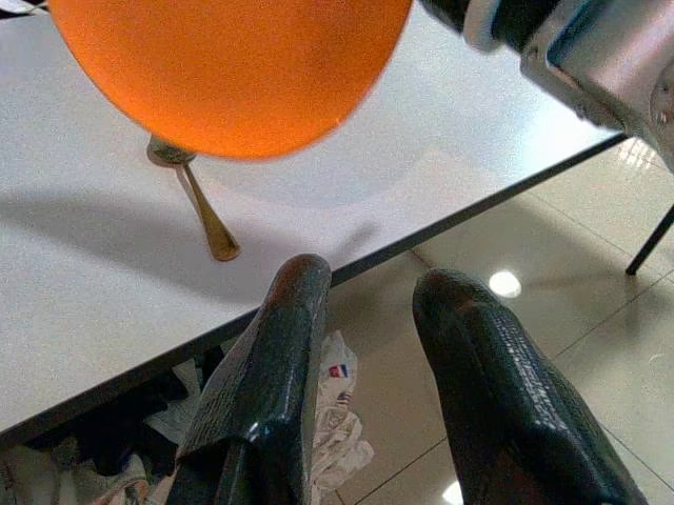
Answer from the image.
[request] Figure out whether the surface at [454, 298] or the surface at [472, 112] is nearer the camera.
[reply] the surface at [454, 298]
[request] how far the surface at [653, 51] from the spoon at [195, 199]
Answer in cm.
[reply] about 29.2 centimeters
[request] Quick one: the spoon at [195, 199] or the surface at [577, 402], which is farther out from the camera?
[reply] the spoon at [195, 199]
[request] I'd like the distance from the camera to the surface at [172, 159]. Answer in cm.
[reply] about 37.0 centimeters
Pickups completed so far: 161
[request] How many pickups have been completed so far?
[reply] 161 pickups
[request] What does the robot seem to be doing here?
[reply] Possibly reaching for tableware
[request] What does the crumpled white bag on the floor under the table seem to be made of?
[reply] It seems to be made of thin plastic.
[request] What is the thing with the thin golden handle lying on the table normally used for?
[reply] It is normally used for eating, stirring or serving food.
